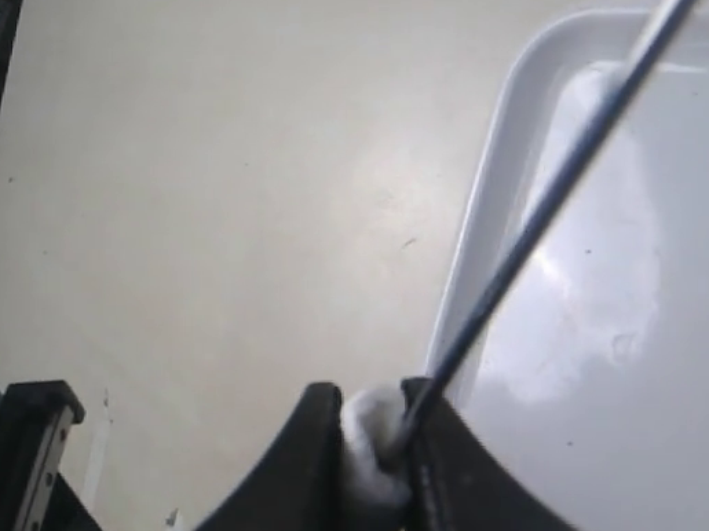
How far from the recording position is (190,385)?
380mm

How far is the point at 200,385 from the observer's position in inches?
14.71

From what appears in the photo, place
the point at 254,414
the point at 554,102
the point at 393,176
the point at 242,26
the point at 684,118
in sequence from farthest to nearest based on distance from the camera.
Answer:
the point at 242,26
the point at 254,414
the point at 393,176
the point at 554,102
the point at 684,118

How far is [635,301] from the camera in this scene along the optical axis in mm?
204

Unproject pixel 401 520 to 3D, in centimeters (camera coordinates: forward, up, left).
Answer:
(9.8, -3.6, -0.7)

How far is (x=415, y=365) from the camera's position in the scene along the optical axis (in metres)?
0.265

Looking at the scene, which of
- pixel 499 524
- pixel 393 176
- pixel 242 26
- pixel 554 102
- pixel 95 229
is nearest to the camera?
pixel 499 524

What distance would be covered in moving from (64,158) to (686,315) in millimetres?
502

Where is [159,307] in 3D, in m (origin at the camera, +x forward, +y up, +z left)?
(0.417, -0.025, 0.119)

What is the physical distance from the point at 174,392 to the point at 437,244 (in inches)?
8.00

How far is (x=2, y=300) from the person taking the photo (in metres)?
0.625

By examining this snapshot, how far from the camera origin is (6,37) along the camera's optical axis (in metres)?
1.552

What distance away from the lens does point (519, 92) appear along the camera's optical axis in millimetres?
236

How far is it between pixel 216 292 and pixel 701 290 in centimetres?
25.1

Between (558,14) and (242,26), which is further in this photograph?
(242,26)

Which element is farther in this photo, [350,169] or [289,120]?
[289,120]

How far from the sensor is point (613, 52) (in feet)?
0.711

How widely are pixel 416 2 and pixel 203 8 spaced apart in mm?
185

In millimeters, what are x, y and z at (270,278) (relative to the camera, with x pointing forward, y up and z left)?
(340, -7, 42)

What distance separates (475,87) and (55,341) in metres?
0.402

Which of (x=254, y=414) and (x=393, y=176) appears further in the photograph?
(x=254, y=414)

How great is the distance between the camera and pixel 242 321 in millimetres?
352

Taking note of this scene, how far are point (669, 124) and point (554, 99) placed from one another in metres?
0.042
